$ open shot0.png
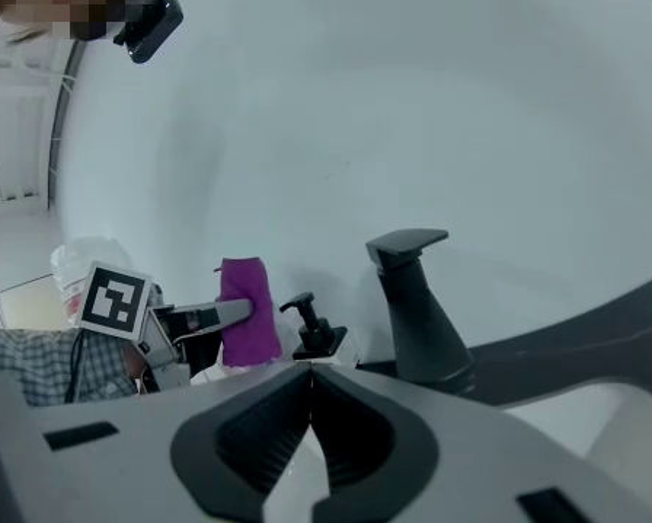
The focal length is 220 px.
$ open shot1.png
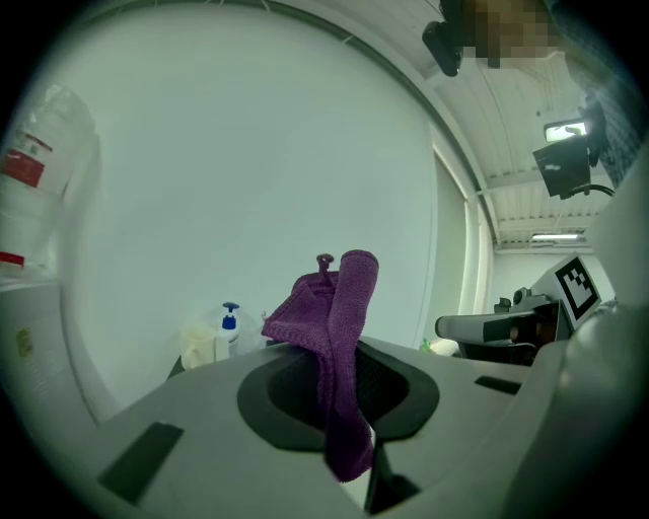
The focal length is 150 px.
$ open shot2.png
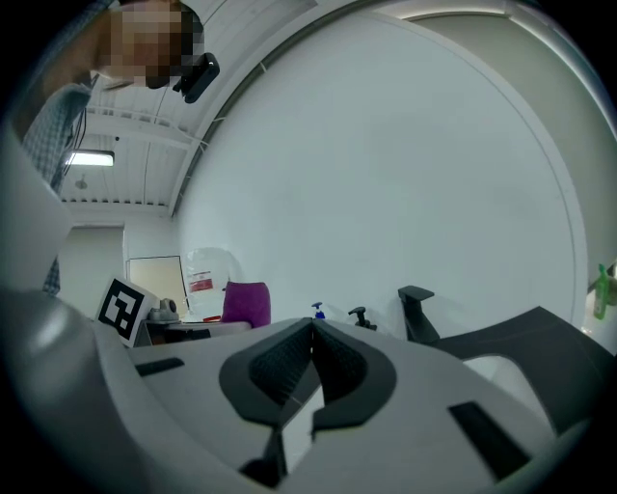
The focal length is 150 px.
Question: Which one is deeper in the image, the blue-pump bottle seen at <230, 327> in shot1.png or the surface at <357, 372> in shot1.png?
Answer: The blue-pump bottle seen at <230, 327> in shot1.png.

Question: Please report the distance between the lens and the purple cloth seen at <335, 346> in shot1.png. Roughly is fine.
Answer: 8 cm.

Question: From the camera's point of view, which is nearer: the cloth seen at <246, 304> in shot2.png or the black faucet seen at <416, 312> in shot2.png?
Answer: The cloth.

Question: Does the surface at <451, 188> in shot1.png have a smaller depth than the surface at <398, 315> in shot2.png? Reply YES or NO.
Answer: NO.

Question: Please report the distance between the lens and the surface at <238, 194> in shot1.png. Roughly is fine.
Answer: 35 cm.

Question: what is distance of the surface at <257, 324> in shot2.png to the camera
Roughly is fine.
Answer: 18 cm.

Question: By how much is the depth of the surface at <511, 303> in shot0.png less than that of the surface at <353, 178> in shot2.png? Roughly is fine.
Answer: 20 cm.

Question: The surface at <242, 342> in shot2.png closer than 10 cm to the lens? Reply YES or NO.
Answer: YES.

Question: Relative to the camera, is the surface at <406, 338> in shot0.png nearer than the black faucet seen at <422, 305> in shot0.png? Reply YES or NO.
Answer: YES.

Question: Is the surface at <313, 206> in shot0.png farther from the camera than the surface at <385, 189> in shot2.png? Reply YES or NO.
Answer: NO.

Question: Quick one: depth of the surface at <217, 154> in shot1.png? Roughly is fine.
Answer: 31 cm.

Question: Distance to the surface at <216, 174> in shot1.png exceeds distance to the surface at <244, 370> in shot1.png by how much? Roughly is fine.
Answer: 26 cm.

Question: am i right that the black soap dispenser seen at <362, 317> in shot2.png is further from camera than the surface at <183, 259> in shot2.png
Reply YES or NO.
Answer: NO.

